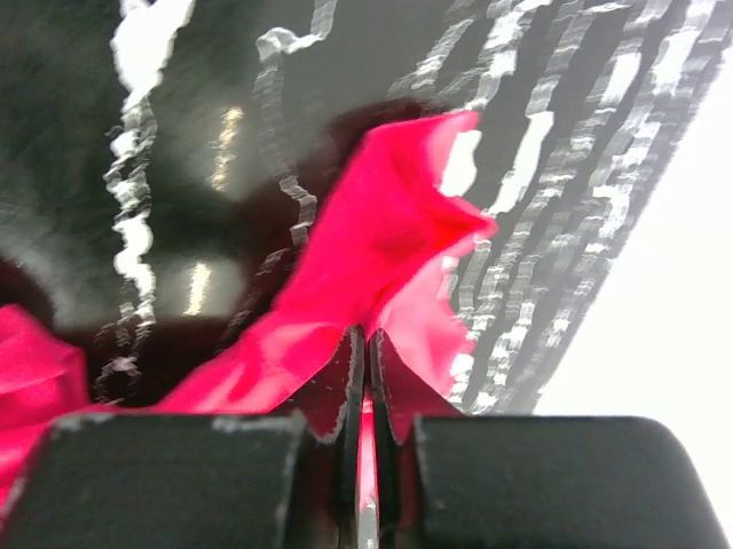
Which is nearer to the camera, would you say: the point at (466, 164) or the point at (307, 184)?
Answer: The point at (307, 184)
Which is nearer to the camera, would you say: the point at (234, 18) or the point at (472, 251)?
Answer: The point at (234, 18)
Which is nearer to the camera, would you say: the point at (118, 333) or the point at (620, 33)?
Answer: The point at (118, 333)
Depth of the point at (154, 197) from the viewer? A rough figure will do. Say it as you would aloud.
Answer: One hundred twenty-eight millimetres
